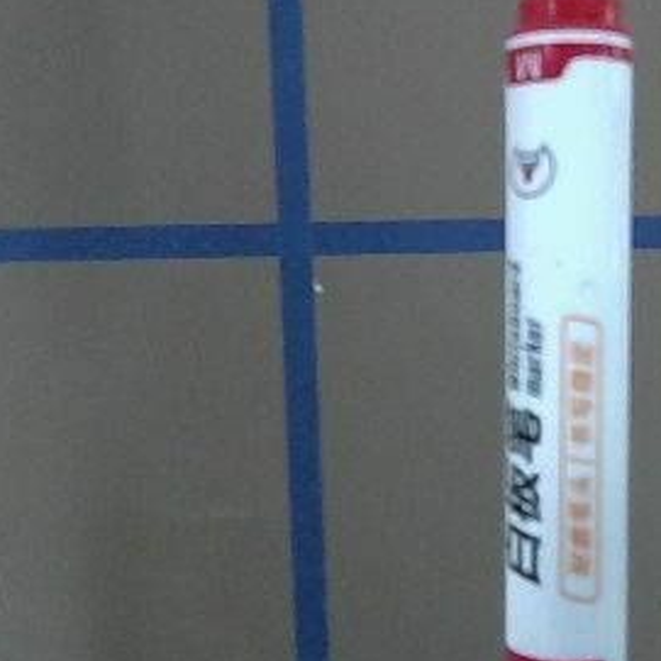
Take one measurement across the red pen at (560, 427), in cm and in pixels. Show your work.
Actual span ≈ 1.4 cm
Edge pixels: (503, 427), (627, 428)
Apparent span = √((627 − 503)² + (428 − 427)²) = 124 px
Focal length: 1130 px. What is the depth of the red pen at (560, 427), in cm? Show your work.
Depth = focal length × actual span / apparent span = 1130 × 1.4 / 124 = 12.8 cm
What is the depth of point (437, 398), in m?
0.337
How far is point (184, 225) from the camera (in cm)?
33.3
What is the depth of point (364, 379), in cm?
33.7
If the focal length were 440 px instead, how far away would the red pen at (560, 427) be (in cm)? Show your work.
Depth = focal length × actual span / apparent span = 440 × 1.4 / 124 = 5.0 cm
